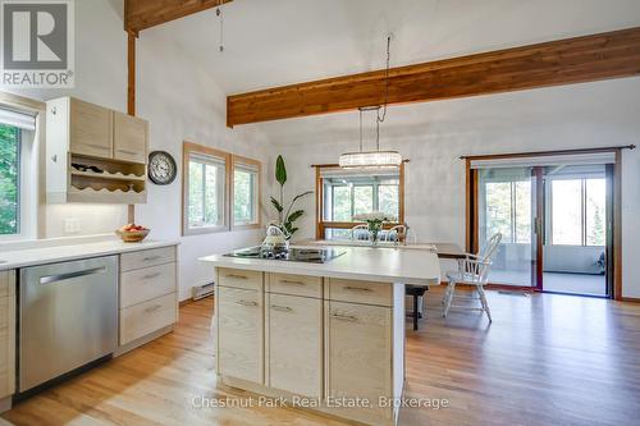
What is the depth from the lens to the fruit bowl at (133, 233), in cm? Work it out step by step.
Edges: (116, 233), (149, 231)
Actual span parallel to the image plane ≈ 31.1 cm
Span in the image = √((149 − 116)² + (233 − 231)²) = 33 px
Focal length ≈ 310 px
Depth = focal length × actual span / span in the image = 310 × 31.1 / 33 = 292.2 cm
